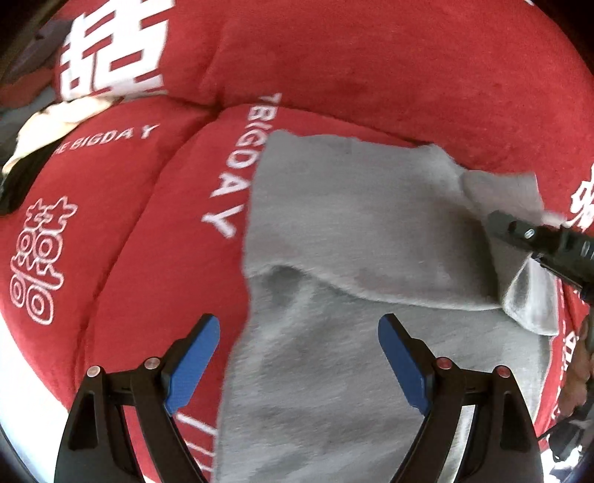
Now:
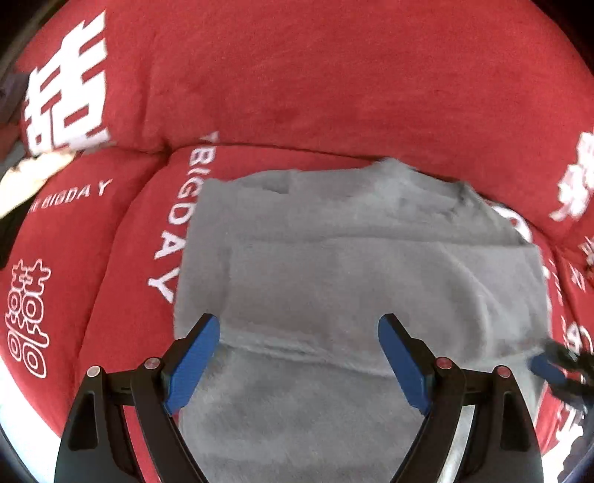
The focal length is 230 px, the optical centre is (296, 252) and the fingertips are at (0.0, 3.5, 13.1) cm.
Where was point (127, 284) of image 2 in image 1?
[173, 220]
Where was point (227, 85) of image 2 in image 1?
[302, 51]
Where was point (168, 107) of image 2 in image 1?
[235, 63]
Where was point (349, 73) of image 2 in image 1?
[418, 65]
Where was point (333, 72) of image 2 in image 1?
[403, 61]
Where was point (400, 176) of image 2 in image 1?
[441, 161]
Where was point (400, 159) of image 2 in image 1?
[444, 147]
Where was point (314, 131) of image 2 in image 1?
[376, 108]
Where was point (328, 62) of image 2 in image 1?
[401, 53]
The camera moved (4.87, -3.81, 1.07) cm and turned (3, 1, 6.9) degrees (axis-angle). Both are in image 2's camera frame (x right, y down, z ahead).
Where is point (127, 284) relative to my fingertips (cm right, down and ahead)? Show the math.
Same point in image 1: (173, 220)
Lens distortion: too large to triangulate
Depth ≈ 18.8 cm
Right of the camera ≈ -17.4 cm
Down from the camera ≈ 3.3 cm
Offset = (right, down, depth) - fingertips = (-17.4, 3.3, 18.8) - (0.0, 3.5, 13.1) = (-17.4, -0.2, 5.7) cm
Between the fingers? no
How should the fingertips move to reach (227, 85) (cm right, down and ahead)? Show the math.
Same point in image 1: (302, 51)
Lens distortion: too large to triangulate
Depth ≈ 17.4 cm
Right of the camera ≈ -6.8 cm
Down from the camera ≈ -16.4 cm
Offset = (right, down, depth) - fingertips = (-6.8, -16.4, 17.4) - (0.0, 3.5, 13.1) = (-6.8, -19.9, 4.3) cm
Between the fingers? no
